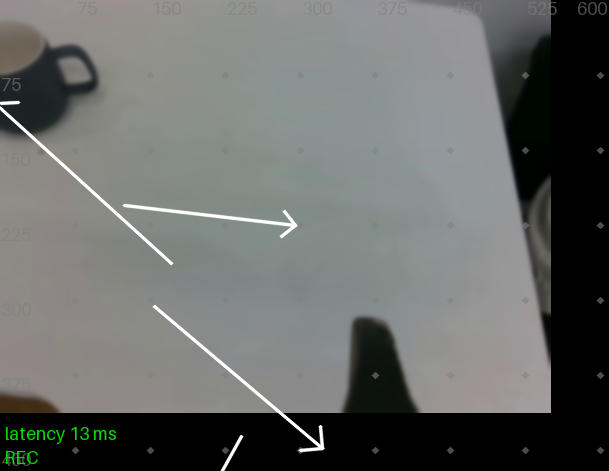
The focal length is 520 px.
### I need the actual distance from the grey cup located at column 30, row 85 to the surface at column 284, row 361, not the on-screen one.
About 34.7 cm.

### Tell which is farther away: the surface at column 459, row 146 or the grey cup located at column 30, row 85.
The surface at column 459, row 146 is further away.

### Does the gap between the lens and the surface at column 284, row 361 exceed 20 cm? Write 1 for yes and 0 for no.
1

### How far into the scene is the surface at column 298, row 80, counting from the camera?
63.0 cm or so.

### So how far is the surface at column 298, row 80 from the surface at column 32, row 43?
roughly 28.9 cm

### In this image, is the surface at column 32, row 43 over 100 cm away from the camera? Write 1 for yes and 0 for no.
0

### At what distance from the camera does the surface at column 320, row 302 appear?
Looks like 49.0 cm.

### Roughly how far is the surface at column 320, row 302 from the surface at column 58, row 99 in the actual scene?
My estimate is 33.8 cm.

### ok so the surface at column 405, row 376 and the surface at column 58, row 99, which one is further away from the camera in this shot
The surface at column 58, row 99 is further.

